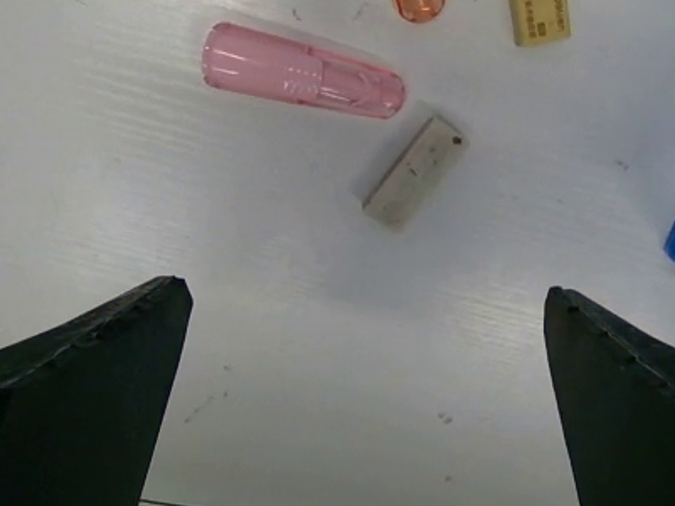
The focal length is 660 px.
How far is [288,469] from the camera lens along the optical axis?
14.33 inches

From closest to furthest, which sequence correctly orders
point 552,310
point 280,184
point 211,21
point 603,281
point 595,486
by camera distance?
point 595,486 < point 552,310 < point 211,21 < point 280,184 < point 603,281

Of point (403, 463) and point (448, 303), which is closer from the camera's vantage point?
point (448, 303)

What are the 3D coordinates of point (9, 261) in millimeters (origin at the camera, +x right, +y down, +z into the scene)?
(-149, 4, 313)

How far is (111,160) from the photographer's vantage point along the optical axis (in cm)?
29.6

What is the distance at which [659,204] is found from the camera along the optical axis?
0.314 meters

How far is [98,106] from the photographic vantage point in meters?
0.287

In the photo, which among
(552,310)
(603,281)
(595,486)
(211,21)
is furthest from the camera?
(603,281)

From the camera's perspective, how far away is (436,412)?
1.161ft

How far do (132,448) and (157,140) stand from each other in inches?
7.57

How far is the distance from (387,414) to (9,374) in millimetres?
278

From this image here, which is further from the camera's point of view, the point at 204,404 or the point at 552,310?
the point at 204,404

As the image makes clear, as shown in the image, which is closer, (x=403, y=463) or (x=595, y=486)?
(x=595, y=486)

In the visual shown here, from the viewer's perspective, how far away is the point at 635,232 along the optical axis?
1.047ft

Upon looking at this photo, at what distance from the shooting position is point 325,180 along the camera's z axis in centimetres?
30.3

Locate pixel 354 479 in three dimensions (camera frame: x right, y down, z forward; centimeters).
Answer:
(1.0, 12.4, 36.8)

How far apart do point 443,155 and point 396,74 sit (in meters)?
0.041

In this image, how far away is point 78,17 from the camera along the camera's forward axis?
27.3 cm

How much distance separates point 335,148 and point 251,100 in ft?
0.139

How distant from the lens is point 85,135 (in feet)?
0.957

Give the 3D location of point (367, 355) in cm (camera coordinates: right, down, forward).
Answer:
(1.6, 5.2, 33.9)

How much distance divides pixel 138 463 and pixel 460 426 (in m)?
0.257

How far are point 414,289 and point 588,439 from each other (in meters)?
0.212
